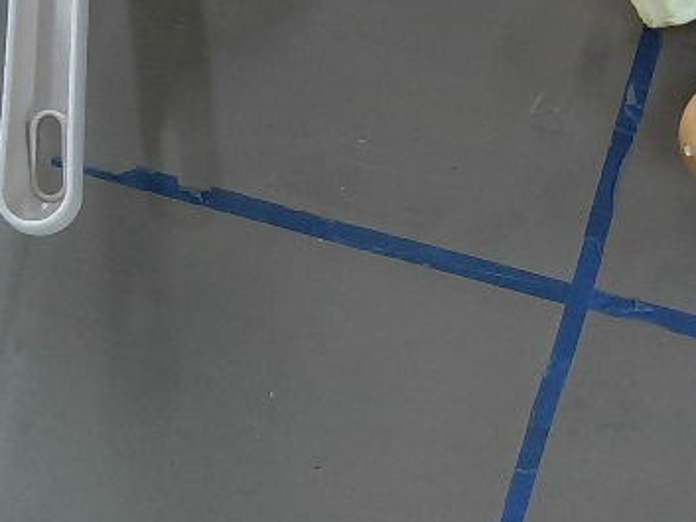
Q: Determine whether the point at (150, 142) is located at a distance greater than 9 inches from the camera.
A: yes
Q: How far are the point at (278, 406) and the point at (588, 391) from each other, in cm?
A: Somewhere around 14.1 centimeters.
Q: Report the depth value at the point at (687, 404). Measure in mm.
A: 428 millimeters or so.
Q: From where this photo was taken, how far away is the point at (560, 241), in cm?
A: Looks like 42.1 centimeters.
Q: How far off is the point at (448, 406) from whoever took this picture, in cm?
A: The depth is 42.8 centimeters.
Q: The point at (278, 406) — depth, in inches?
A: Around 16.8 inches.
